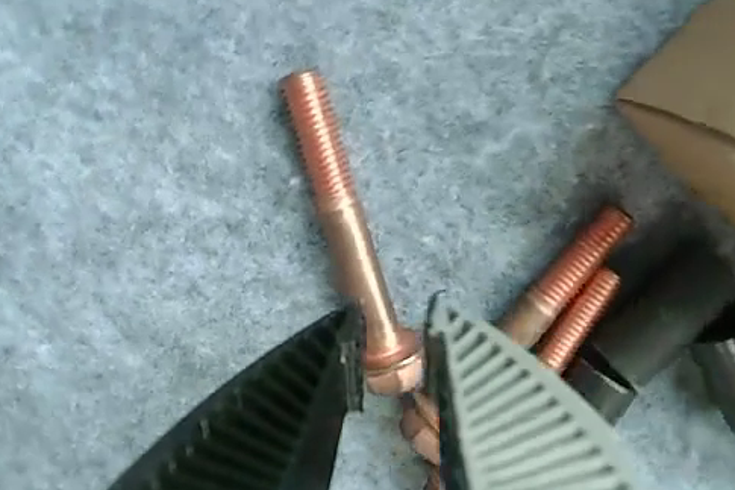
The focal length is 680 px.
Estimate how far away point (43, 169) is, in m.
0.148
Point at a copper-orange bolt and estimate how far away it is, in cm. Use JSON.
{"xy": [567, 275], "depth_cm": 16.6}
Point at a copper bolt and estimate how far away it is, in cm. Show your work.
Position in the image: (393, 352)
Edge pixels: (303, 71), (402, 392)
Size in pixels = sqrt((402 - 303)^2 + (392 - 71)^2) = 336 px
Actual size: about 8.0 cm
Distance = focal length * actual size / size in pixels = 680 * 8.0 / 336 = 16.2 cm
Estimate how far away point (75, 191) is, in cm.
15.1
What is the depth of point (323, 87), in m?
0.151
